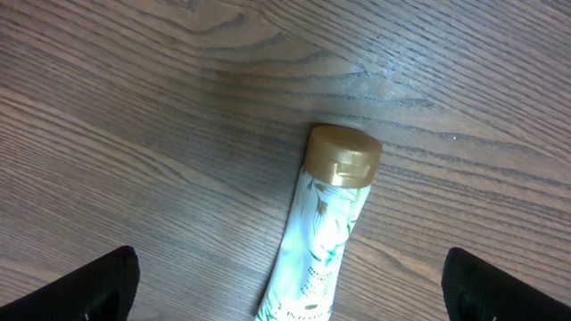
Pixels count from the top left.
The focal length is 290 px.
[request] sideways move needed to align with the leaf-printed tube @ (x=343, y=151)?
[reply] Maybe 3.5cm to the right.
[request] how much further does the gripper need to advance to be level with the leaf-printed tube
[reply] 8.6cm or so.
